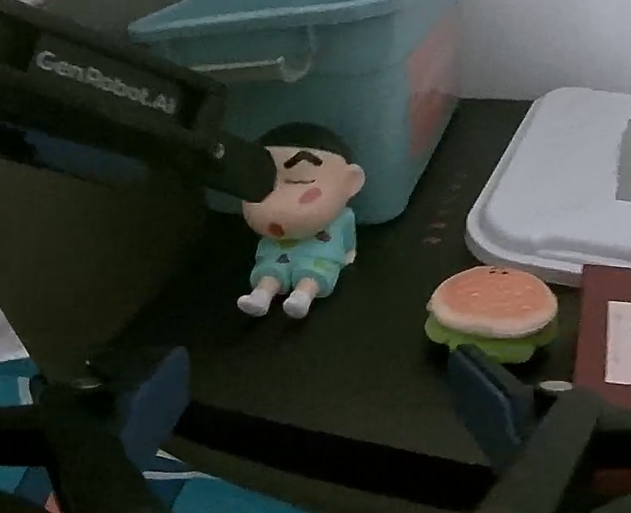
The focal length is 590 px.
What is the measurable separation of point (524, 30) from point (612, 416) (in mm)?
534

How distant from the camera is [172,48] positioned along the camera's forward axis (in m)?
0.36

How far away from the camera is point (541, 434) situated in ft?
0.26

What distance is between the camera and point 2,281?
11.96 inches

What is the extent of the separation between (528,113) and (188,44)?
0.970 ft

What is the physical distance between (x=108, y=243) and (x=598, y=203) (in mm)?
314

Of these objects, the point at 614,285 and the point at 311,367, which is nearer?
the point at 614,285

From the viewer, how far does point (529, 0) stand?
20.21 inches

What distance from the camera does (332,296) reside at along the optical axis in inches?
13.71

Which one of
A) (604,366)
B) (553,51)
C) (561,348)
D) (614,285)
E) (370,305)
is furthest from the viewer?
(553,51)

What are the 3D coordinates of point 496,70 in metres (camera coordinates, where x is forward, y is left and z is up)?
(0.569, -0.184, 0.186)

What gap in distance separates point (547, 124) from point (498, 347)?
25.5 centimetres

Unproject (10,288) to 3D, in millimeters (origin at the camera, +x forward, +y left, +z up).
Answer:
(309, 172, -20)

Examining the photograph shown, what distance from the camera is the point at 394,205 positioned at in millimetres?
398

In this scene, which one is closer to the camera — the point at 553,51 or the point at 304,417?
the point at 304,417

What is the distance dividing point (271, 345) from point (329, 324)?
34 mm

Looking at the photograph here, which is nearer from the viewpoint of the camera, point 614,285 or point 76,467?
point 76,467

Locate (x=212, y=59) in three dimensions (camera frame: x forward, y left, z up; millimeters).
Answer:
(348, 63, 119)

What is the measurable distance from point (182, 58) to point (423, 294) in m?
0.21

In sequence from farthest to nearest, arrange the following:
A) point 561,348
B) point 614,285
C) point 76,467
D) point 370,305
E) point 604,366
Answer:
point 370,305
point 561,348
point 614,285
point 604,366
point 76,467

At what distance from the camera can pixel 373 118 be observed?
13.99 inches

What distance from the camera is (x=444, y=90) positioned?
0.48m

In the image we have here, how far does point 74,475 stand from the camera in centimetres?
6.9
